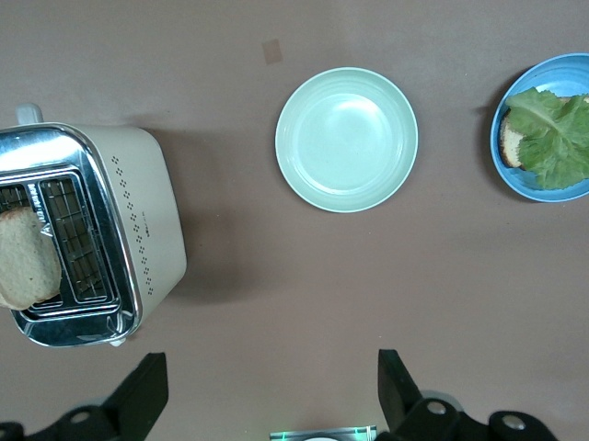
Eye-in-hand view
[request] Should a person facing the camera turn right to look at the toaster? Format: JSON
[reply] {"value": "yes"}
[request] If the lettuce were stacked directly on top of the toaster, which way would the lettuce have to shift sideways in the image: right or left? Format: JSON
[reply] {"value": "left"}
